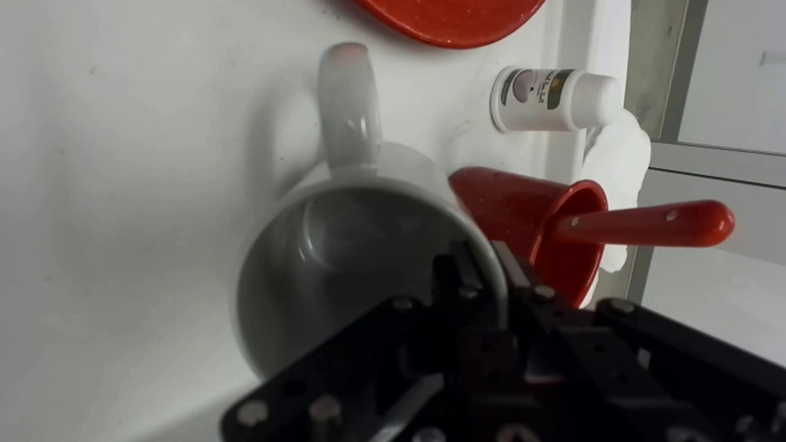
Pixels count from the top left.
[request] What is the longest measurement of the small white bottle? Report lengths in mm.
[reply] 77
[request] How wide does the hand have to open to take the small white bottle? Report lengths in mm.
[reply] 36
[request] closer one? the white mug / the small white bottle
[reply] white mug
